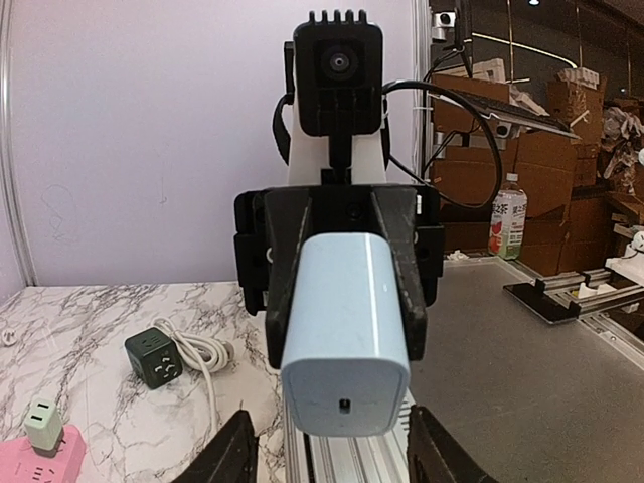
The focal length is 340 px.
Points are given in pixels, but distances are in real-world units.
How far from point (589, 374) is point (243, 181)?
72.6 centimetres

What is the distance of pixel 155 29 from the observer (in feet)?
1.855

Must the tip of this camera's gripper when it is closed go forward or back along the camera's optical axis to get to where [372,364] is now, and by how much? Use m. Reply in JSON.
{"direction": "back", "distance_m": 0.028}

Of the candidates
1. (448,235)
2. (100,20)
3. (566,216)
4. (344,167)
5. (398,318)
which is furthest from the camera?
(566,216)

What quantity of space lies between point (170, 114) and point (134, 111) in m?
0.089

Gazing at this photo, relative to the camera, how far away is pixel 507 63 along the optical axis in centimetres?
222.0

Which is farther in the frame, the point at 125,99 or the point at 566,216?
the point at 566,216

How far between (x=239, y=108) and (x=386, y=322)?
27.00 inches

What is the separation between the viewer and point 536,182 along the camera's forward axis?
6.850ft

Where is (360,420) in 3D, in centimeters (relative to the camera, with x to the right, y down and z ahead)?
(0.8, 4.3, 7.8)

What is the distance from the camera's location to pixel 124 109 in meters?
0.610

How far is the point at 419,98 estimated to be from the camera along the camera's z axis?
680 mm

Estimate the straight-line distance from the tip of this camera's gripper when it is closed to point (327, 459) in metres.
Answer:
0.256

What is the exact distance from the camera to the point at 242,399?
1.238 feet

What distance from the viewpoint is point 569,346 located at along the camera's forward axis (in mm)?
436

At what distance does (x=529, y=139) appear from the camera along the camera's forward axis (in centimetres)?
198.5

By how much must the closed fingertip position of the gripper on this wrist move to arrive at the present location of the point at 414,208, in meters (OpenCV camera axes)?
(0.032, -0.068, 0.035)

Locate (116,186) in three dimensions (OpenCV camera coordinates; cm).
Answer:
(-48.1, -14.0, 66.1)

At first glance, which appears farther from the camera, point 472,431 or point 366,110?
point 472,431

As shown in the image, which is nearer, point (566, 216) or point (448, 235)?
point (448, 235)

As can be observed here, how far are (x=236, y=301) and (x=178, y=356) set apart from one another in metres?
0.223

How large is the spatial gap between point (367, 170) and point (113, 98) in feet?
2.348

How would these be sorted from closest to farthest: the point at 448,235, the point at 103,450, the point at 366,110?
1. the point at 366,110
2. the point at 103,450
3. the point at 448,235

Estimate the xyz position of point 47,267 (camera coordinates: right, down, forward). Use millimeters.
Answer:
(-740, 49, 686)

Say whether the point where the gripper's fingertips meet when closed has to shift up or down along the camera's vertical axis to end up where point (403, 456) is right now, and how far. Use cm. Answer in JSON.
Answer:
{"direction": "down", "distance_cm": 15.6}

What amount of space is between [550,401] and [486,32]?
9.153 ft

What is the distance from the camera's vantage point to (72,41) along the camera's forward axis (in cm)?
53.1
